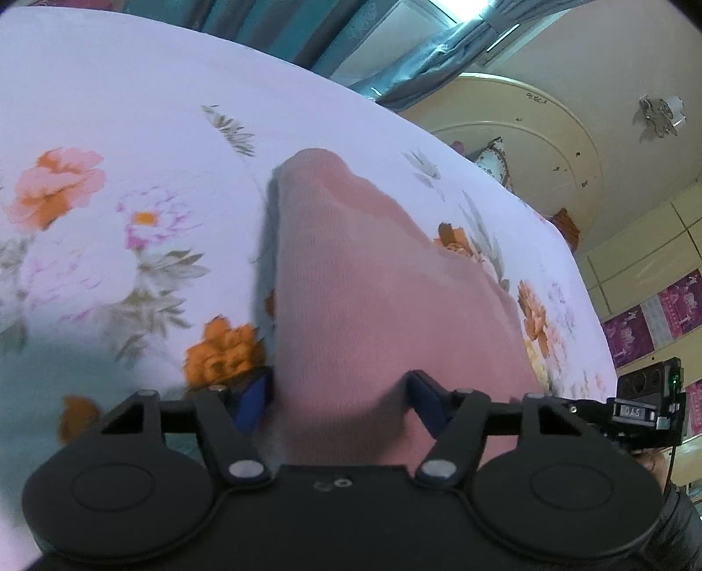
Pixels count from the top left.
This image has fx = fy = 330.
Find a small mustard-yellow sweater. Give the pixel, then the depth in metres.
There isn't a small mustard-yellow sweater in this view.

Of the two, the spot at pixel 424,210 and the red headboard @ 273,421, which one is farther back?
I can't see the red headboard here.

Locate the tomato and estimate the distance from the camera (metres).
The camera can't see the tomato from here.

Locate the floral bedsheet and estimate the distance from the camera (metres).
109,154, 0.14 m

